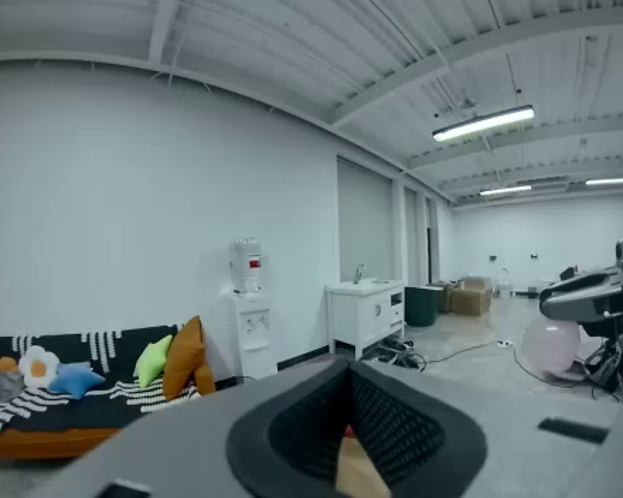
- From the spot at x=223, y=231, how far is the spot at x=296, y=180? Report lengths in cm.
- 100.8 cm
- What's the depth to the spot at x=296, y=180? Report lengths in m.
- 2.376 m
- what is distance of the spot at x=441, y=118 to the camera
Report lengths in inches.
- 94.7 in
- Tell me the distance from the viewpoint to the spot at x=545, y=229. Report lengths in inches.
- 140.5 in
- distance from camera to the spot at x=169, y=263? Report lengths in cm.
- 156.1 cm
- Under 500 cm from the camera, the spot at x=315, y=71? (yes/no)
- Yes
